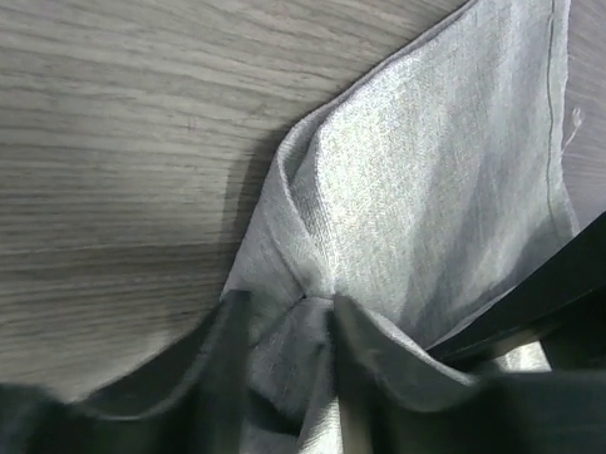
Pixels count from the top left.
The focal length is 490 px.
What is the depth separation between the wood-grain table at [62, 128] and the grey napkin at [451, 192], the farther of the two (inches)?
Approximately 4.3 in.
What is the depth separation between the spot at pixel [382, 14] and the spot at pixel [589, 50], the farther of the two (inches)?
Approximately 4.7 in.
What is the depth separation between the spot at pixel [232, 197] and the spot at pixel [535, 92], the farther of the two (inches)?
Approximately 3.9 in.
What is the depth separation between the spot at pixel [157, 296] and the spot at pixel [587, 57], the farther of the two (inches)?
Approximately 5.9 in.
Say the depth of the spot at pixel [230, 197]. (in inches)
Somewhere near 5.8 in.
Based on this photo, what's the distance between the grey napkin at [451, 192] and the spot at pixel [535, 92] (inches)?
~3.0 in
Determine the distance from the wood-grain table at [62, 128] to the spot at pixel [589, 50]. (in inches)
11.6 in
